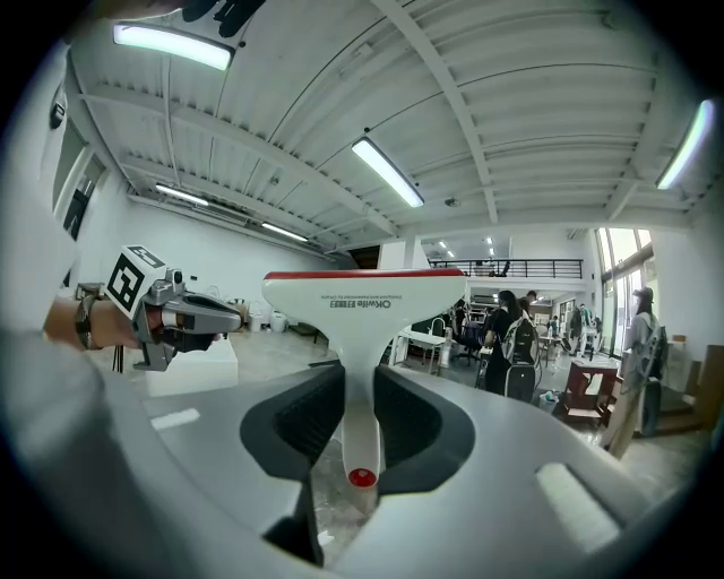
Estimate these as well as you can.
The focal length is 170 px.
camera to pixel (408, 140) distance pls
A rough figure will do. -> It's about 145cm away.
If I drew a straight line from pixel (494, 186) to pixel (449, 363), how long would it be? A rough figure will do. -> I get 297cm.
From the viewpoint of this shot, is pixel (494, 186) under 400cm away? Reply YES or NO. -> YES
